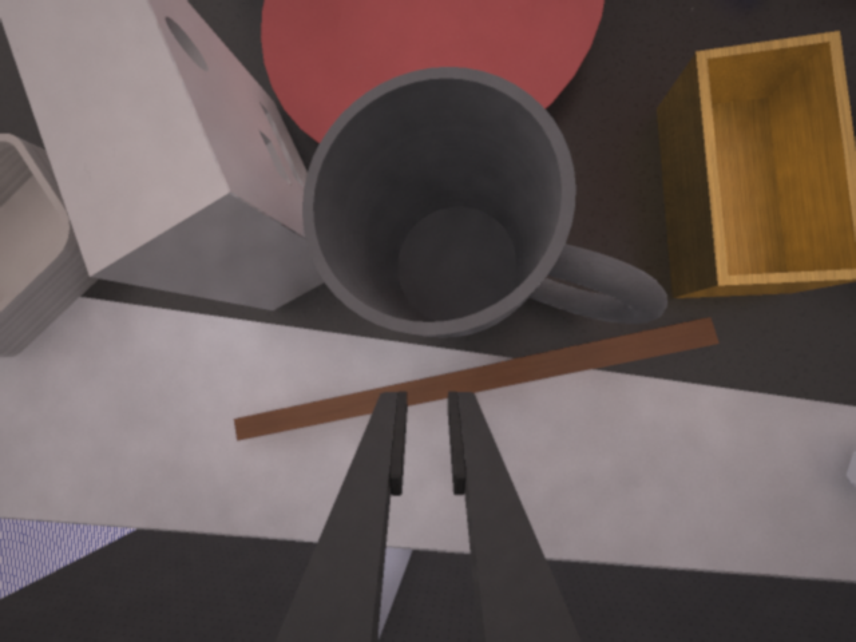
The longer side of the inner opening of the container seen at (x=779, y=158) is 8 centimetres.
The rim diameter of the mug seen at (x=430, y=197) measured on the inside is 7 centimetres.
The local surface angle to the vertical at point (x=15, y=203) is 89°.
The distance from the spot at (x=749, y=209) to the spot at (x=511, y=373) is 12 centimetres.
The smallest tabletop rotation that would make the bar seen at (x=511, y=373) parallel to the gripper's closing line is 12°.
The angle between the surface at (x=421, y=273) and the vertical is 90°.
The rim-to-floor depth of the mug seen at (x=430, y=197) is 8 centimetres.
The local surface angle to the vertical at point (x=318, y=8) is 66°.
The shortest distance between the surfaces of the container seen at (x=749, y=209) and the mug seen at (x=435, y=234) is 3 centimetres.
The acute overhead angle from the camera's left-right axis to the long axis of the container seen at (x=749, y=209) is 89°.
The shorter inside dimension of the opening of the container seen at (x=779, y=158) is 4 centimetres.
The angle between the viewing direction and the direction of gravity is 11°.
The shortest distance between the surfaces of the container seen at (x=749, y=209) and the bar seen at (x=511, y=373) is 1 centimetre.
